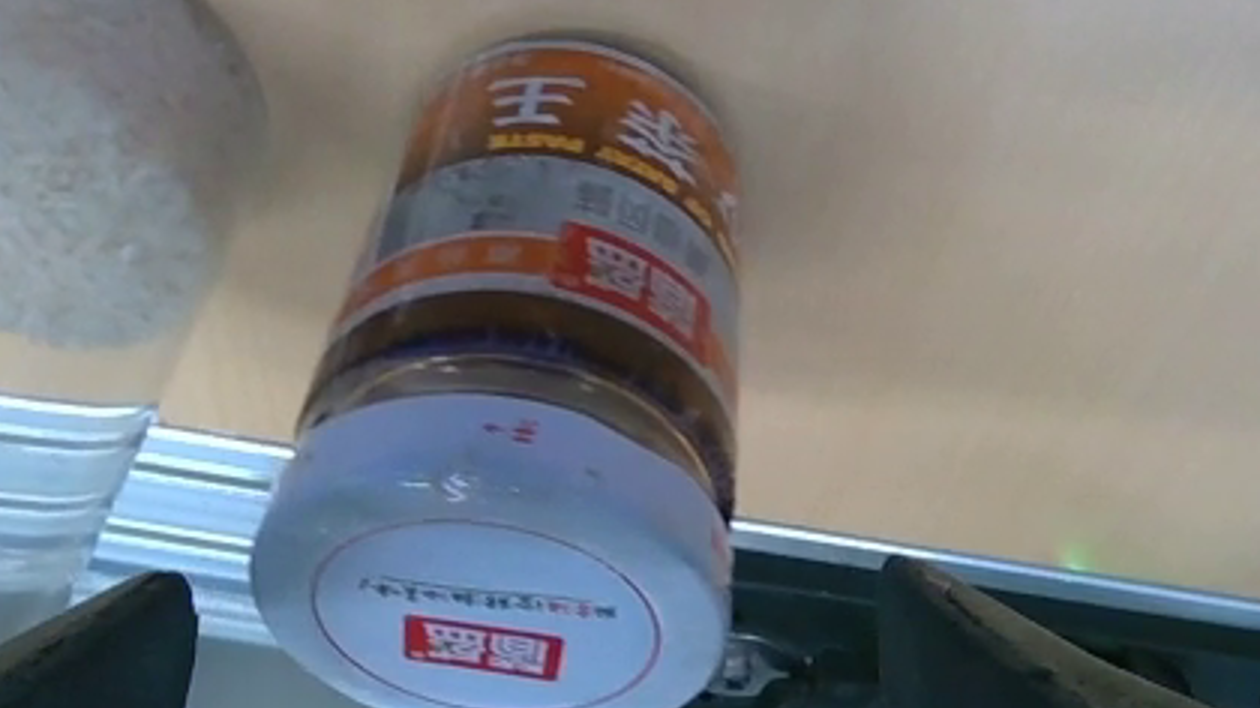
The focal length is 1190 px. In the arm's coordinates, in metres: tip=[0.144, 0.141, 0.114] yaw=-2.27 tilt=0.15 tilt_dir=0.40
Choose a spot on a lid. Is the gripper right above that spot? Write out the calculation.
Lid: pixel (496, 571)
Where the gripper would land: (531, 590)
Error right in the image ≈ -0.003 m
Error up in the image ≈ 0.008 m
Image right, in the arm's axes = (cos(yaw), sin(yaw)) = (cos(-2.27), sin(-2.27)) = (-0.644, -0.765)
Image up, in the arm's axes = (-sin(yaw), cos(yaw)) = (0.765, -0.644)
Move = error right × image right + error up × image up = -0.003 × (-0.644, -0.765) + 0.008 × (0.765, -0.644) = (0.008, -0.003) m
New position = tip + move = (0.144, 0.141) + (0.008, -0.003) = (0.152, 0.138) m
Length of the move = √(0.008² + (-0.003)²) = 0.009 m
Lined up (within 0.02 m)? 0.009 < 0.02, so yes
